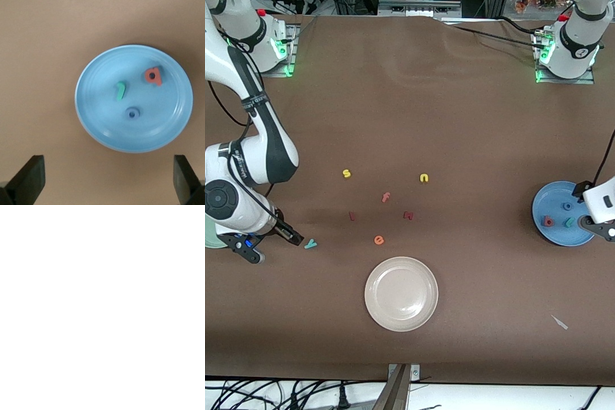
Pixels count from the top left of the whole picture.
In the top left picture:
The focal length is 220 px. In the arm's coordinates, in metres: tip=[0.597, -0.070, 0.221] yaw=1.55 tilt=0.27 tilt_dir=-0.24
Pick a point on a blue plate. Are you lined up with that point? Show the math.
Blue plate: pixel (94, 125)
Spot straight below the gripper: (125, 69)
Error right in the picture ≈ -0.057 m
Error up in the picture ≈ -0.102 m
Picture right, in the arm's axes = (cos(yaw), sin(yaw)) = (cos(1.55), sin(1.55)) = (0.021, 1.000)
Picture up, in the arm's axes = (-sin(yaw), cos(yaw)) = (-1.000, 0.021)
Move = error right × picture right + error up × picture up = -0.057 × (0.021, 1.000) + (-0.102) × (-1.000, 0.021) = (0.101, -0.059) m
Target = tip + move = (0.597, -0.070) + (0.101, -0.059) = (0.698, -0.129) m
Distance to move = √(0.101² + (-0.059)²) = 0.117 m
Lined up (within 0.02 m)? 0.117 ≥ 0.02, so no
